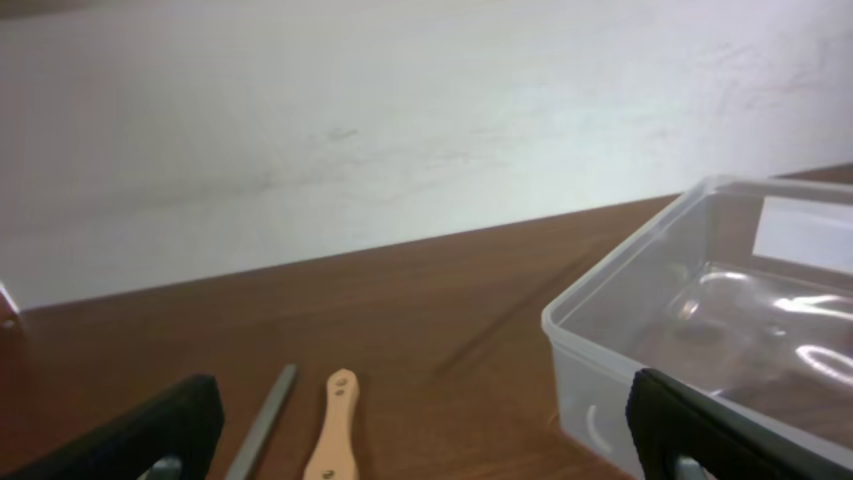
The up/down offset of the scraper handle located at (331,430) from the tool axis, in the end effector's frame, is 198mm down.
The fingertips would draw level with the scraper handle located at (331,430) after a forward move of 157mm.
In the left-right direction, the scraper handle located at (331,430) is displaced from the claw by 71mm left.
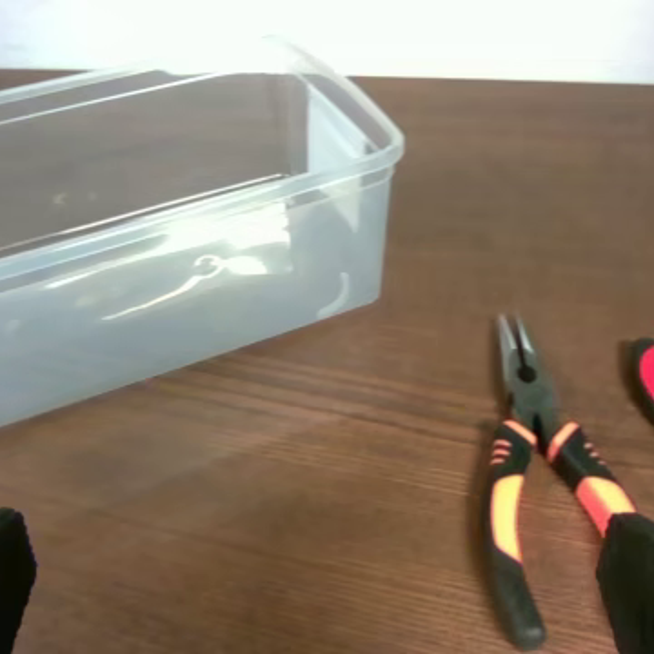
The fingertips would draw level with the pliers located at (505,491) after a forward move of 115mm.
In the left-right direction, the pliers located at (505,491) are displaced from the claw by 76mm right.
